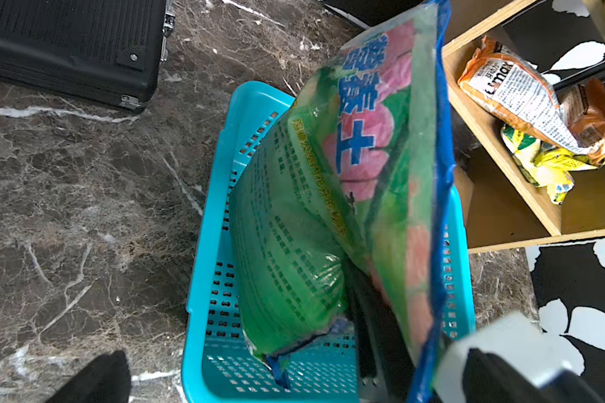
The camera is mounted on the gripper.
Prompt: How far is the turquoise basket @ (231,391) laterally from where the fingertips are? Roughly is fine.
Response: Left 5 cm

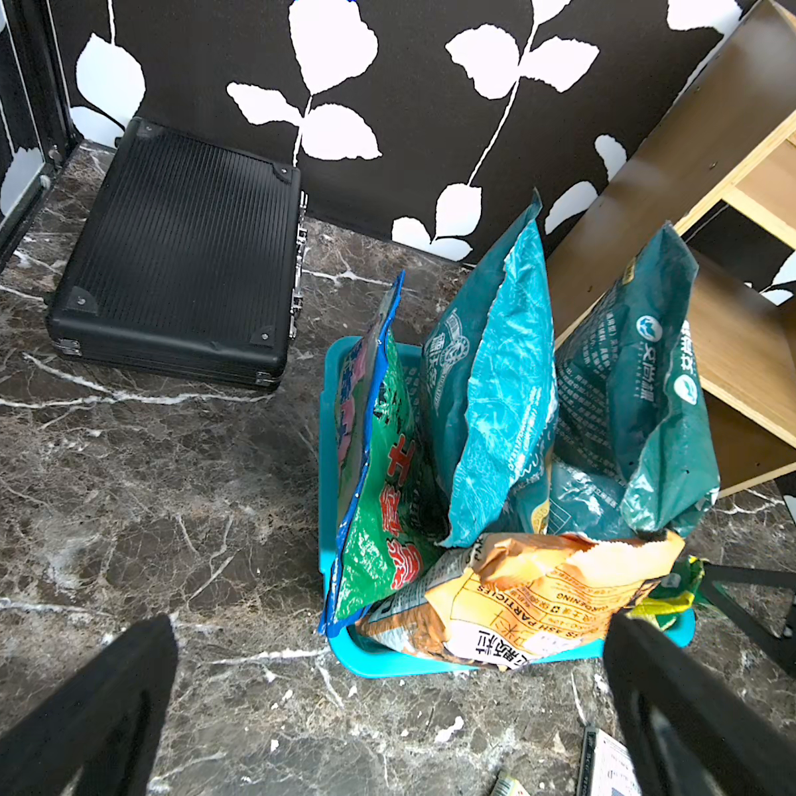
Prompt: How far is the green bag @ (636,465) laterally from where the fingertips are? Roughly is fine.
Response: Right 14 cm

